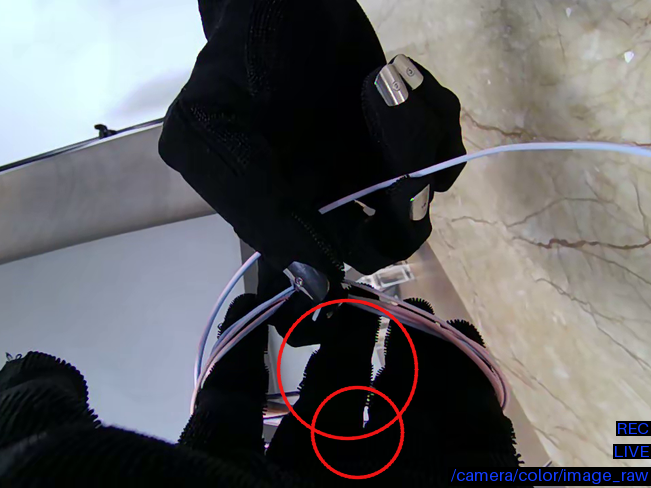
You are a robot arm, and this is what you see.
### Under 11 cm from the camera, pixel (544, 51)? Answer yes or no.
No

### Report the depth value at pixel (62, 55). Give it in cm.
Roughly 128 cm from the viewpoint.

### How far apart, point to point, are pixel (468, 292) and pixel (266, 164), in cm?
Somewhere around 43 cm.

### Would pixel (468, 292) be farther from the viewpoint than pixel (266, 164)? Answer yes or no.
Yes

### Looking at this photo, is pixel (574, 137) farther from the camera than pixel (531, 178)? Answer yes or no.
No

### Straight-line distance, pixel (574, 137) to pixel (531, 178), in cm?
Looks like 5 cm.

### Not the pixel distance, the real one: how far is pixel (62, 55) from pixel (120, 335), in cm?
Best guess: 123 cm.

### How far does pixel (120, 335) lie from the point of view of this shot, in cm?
58 cm, roughly.

